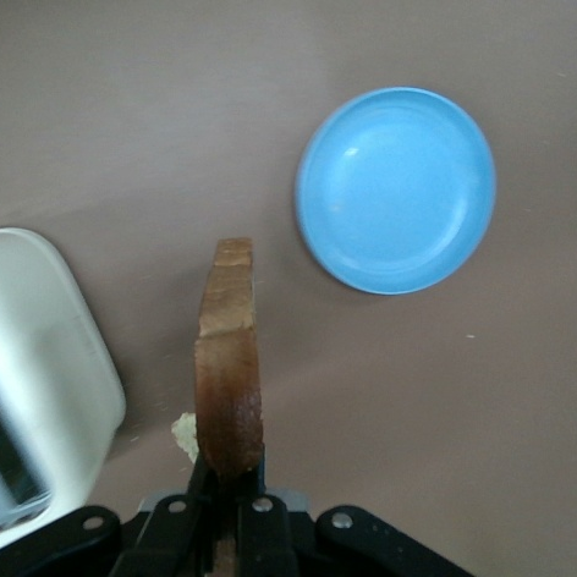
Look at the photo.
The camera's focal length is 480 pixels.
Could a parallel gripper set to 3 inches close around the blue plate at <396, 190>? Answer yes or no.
No.

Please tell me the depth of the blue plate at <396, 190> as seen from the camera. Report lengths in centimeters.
47.7 centimeters.

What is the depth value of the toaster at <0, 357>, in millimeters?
309 millimeters.

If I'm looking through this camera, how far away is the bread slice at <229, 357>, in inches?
5.5 inches.

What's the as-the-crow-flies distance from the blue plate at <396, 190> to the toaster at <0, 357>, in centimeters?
37.9 centimeters.

